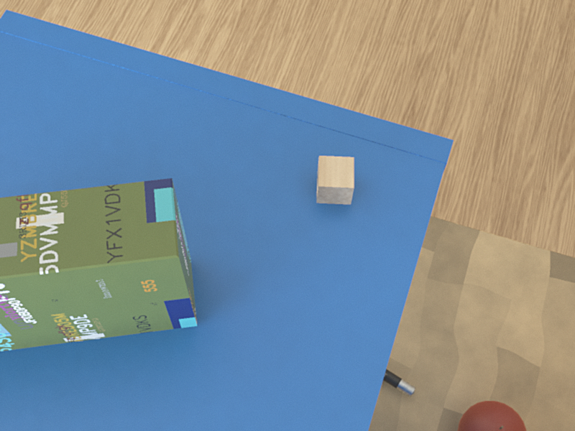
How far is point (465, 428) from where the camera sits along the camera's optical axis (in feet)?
2.988

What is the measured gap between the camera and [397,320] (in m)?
0.396

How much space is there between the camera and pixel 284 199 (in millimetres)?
427

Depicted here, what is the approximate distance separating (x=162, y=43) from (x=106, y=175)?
165.0 centimetres

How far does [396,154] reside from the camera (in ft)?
1.446

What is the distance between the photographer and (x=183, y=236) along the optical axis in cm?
36.6

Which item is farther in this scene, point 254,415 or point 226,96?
point 226,96

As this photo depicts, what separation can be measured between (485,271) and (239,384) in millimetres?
744

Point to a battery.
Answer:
[399, 383]

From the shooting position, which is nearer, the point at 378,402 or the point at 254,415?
the point at 254,415

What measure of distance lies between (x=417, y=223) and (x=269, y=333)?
0.101 metres

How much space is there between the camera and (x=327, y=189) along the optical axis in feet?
1.352

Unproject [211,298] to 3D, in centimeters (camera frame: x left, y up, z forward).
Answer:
(3.9, -4.3, 39.9)

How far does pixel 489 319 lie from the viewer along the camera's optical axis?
1031mm

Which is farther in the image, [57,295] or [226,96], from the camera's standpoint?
[226,96]

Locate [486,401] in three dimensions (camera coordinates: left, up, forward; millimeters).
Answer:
(-239, -223, 926)

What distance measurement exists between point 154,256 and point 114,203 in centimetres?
3.1

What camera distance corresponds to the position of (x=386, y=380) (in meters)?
0.980
